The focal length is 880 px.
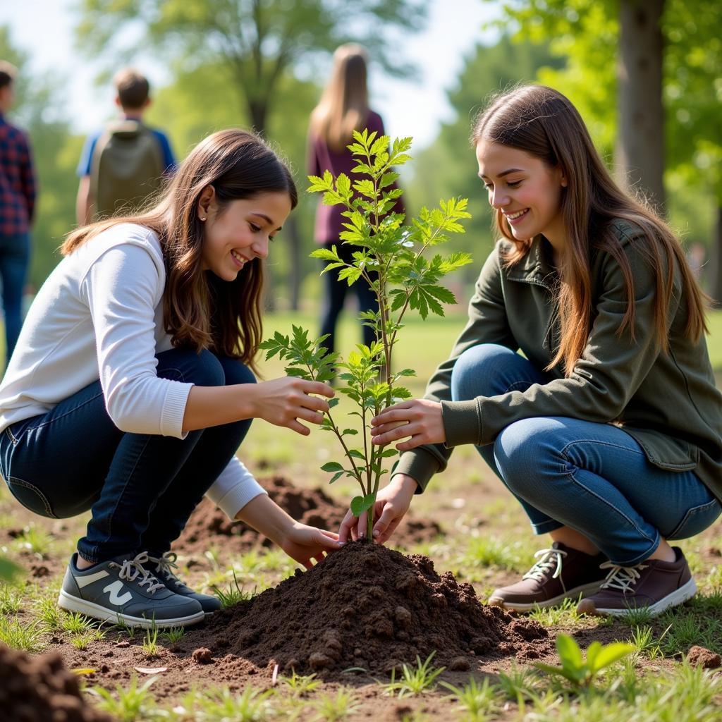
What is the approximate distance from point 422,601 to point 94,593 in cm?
108

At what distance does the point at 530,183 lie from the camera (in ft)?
9.45

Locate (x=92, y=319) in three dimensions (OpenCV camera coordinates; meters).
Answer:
(-0.89, -0.14, 2.90)

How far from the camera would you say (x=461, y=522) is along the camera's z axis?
4.43 metres

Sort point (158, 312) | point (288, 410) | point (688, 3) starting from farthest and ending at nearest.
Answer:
point (688, 3), point (158, 312), point (288, 410)

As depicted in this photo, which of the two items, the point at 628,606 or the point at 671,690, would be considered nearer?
the point at 671,690

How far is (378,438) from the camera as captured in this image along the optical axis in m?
2.59

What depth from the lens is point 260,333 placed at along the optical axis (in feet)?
10.6

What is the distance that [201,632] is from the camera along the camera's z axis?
2.73 m

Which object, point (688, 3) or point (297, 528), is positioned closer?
point (297, 528)

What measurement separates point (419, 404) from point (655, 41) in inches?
361

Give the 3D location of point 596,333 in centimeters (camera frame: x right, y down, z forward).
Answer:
(76, -9, 283)

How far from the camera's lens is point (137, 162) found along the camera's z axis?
21.3 ft

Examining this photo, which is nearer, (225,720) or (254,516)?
(225,720)

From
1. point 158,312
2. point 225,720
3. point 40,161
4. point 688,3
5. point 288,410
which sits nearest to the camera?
point 225,720

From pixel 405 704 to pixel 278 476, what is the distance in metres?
2.55

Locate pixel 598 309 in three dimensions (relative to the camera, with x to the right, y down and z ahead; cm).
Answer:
(78, -17, 288)

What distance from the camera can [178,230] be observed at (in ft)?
9.46

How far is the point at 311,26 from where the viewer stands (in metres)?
27.8

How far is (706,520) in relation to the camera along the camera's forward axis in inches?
119

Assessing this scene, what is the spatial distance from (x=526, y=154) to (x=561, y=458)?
3.27 ft

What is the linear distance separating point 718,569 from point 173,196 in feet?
8.12

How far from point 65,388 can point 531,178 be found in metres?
1.69
